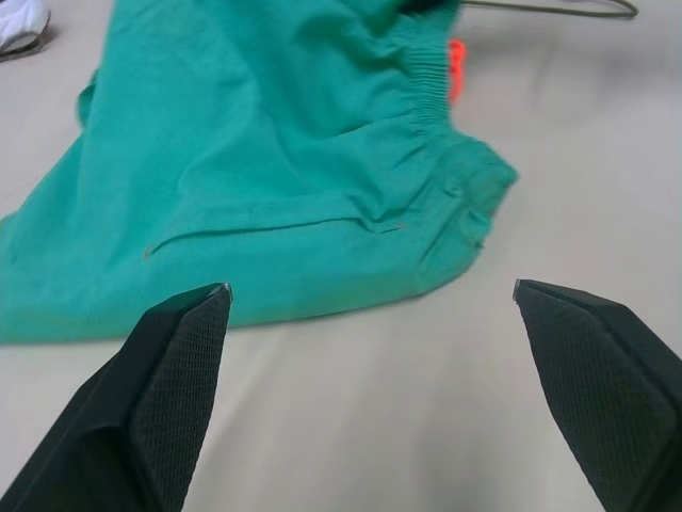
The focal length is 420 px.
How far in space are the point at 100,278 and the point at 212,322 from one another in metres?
0.118

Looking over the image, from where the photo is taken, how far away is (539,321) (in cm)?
9.4

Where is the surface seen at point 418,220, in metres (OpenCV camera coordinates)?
(0.036, -0.018, 0.199)

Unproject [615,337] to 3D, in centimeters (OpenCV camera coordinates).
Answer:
(4.5, 1.3, 6.8)

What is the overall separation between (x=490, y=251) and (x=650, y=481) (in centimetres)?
15.0

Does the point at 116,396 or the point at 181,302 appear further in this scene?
the point at 181,302

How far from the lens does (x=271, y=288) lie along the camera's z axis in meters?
0.181

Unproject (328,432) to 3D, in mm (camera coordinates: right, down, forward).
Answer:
(-4, 63, 153)

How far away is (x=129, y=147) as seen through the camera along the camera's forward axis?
0.211 m

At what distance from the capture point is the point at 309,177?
0.215m

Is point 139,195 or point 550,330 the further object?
point 139,195

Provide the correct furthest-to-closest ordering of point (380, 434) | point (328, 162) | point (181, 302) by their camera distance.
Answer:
point (328, 162)
point (380, 434)
point (181, 302)

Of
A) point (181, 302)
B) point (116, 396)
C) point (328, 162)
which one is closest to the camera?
point (116, 396)

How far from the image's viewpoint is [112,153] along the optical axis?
209 millimetres

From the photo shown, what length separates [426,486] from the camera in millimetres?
136

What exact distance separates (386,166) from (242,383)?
4.89 inches

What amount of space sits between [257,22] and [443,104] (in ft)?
0.365

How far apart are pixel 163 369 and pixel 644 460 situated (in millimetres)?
73

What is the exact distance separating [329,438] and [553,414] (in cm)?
8.6

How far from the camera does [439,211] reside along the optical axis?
7.89 inches

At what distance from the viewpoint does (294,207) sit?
0.191 metres

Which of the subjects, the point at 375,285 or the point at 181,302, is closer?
the point at 181,302

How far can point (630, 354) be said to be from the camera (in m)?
0.065
